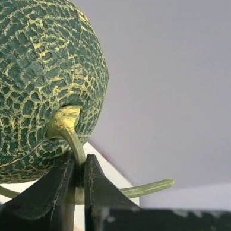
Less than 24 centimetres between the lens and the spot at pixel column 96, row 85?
yep
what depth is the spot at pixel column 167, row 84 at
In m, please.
0.623 metres
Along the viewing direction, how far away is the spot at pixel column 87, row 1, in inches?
18.3 inches
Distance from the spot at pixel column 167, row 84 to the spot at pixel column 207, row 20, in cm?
16.9 centimetres
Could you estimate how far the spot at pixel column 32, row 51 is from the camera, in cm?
10.2 centimetres
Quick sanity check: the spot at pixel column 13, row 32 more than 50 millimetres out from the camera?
yep
